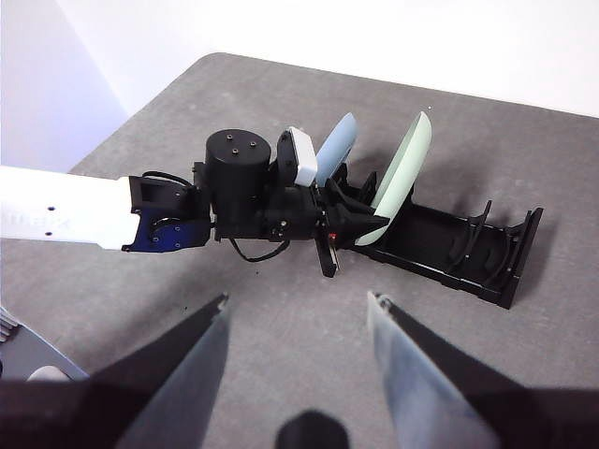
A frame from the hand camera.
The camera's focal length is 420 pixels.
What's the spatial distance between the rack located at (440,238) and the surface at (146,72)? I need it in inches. approx. 45.1 in
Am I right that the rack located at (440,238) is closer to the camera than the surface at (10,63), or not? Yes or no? yes
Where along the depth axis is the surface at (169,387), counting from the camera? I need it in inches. approx. 3.2 in
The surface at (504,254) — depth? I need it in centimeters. approx. 58.9 cm
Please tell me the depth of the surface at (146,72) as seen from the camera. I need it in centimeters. approx. 137.3 cm
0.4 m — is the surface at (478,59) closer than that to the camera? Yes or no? no
